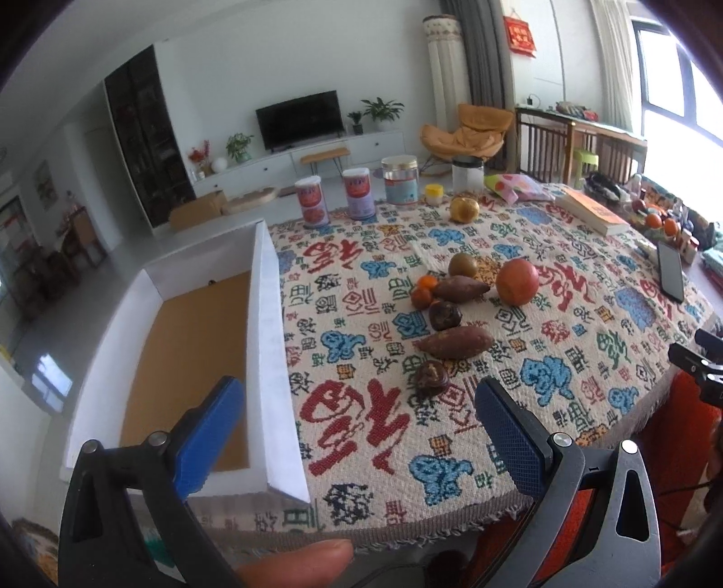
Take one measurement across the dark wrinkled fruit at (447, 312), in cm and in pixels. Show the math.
Physical size ≈ 4.1 cm
Edge pixels: (429, 319), (459, 309)
Size in pixels = sqrt((459 - 429)^2 + (319 - 309)^2) = 32 px
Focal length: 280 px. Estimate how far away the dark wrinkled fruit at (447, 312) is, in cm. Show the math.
Depth = focal length * physical size / size in pixels = 280 * 4.1 / 32 = 35.9 cm
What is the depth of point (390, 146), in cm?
265.2
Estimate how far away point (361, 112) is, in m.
2.498
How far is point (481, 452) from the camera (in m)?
0.235
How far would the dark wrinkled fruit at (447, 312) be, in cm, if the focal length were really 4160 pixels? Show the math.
Depth = focal length * physical size / size in pixels = 4160 * 4.1 / 32 = 533.0 cm
